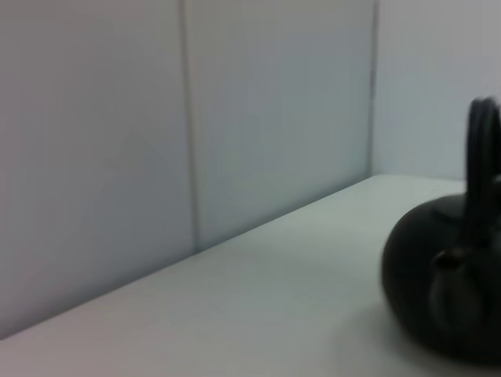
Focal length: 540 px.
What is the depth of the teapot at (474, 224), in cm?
31.7
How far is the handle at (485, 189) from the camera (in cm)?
32.4
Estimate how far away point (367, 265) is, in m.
0.495
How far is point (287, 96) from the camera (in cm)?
63.2
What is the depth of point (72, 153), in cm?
41.4
